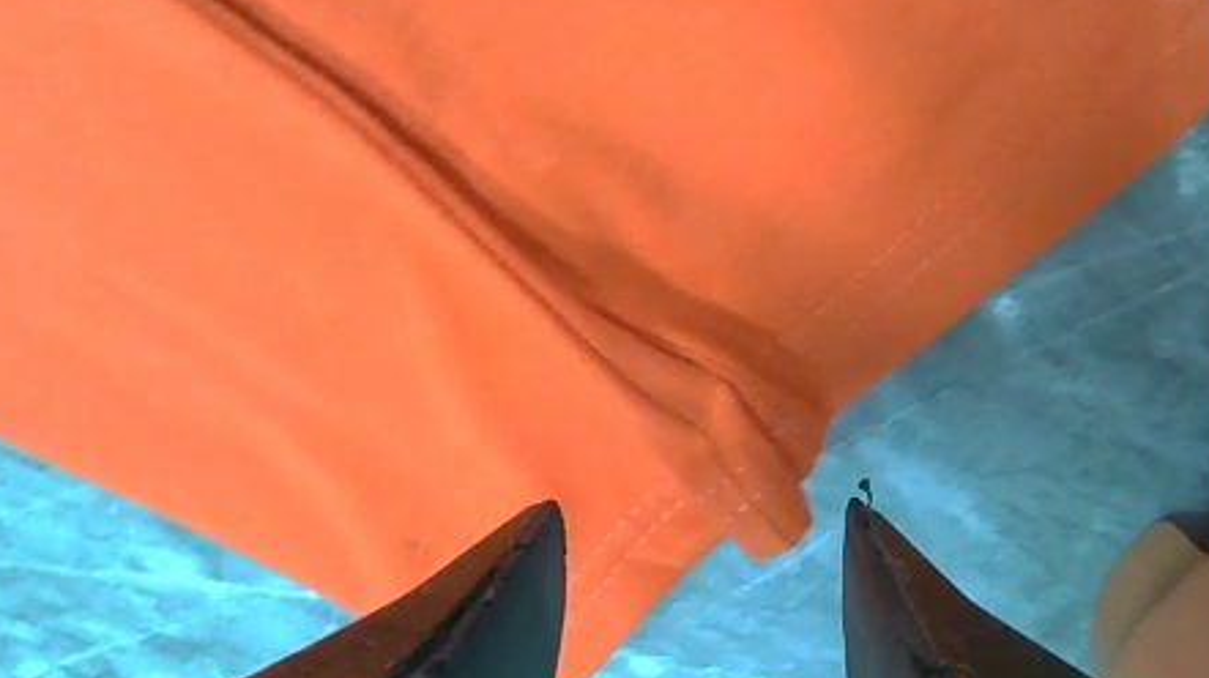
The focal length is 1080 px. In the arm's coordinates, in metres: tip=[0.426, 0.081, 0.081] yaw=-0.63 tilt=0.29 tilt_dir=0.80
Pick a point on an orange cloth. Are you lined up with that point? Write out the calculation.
Orange cloth: at (378, 148)
Going straight down, the gripper lands at: (700, 301)
Offset right in the picture ~ -0.054 m
Offset up in the picture ~ 0.031 m
Picture right, in the arm's axes = (cos(yaw), sin(yaw)) = (cos(-0.63), sin(-0.63)) = (0.808, -0.589)
Picture up, in the arm's axes = (-sin(yaw), cos(yaw)) = (0.589, 0.808)
Move = offset right * picture right + offset up * picture up = -0.054 * (0.808, -0.589) + 0.031 * (0.589, 0.808) = (-0.025, 0.057) m
Target = tip + move = (0.426, 0.081) + (-0.025, 0.057) = (0.401, 0.138) m
Length of the move = sqrt((-0.025)**2 + 0.057**2) = 0.062 m
Lined up (within 0.02 m)? 0.062 >= 0.02, so no
